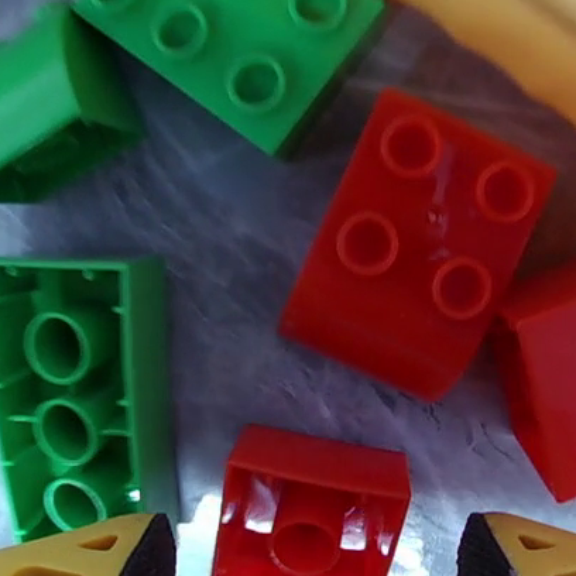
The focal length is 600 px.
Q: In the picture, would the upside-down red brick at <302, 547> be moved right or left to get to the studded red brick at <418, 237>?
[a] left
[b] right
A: [b] right
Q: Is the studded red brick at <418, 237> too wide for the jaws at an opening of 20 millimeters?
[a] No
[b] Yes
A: [b] Yes
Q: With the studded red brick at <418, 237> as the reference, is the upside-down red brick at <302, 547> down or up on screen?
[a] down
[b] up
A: [a] down
